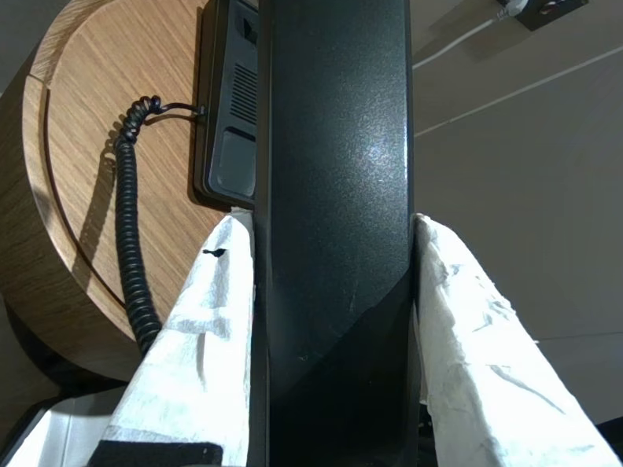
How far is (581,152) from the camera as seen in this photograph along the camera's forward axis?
0.984m

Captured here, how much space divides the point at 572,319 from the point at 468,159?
0.392 meters

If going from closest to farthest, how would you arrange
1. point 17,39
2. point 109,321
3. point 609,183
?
1. point 109,321
2. point 17,39
3. point 609,183

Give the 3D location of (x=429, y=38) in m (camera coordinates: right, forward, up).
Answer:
(0.199, 0.891, 0.328)

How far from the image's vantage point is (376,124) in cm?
11.1

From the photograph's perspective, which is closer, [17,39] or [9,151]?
[9,151]

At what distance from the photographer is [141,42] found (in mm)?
448

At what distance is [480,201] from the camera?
111.3 centimetres

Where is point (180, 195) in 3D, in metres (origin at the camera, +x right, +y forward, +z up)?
(-0.113, 0.439, 0.032)

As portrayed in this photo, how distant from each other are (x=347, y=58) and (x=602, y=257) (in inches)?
38.36

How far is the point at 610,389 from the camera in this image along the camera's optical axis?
35.57 inches

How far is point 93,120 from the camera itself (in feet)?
1.323

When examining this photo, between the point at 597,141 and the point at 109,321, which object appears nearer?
the point at 109,321

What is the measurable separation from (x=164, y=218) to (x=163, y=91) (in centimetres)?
11.7

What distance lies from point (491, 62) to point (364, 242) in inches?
38.97

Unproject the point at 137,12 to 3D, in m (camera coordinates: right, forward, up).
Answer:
(-0.154, 0.451, 0.194)

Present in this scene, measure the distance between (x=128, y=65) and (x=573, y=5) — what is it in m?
0.754

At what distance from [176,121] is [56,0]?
336 millimetres

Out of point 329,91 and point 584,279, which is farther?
point 584,279

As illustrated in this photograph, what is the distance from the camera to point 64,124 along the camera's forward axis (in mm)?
385

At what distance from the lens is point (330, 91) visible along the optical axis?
0.110 m

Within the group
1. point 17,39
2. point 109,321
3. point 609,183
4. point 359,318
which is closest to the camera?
point 359,318

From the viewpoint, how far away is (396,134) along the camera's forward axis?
0.365 ft
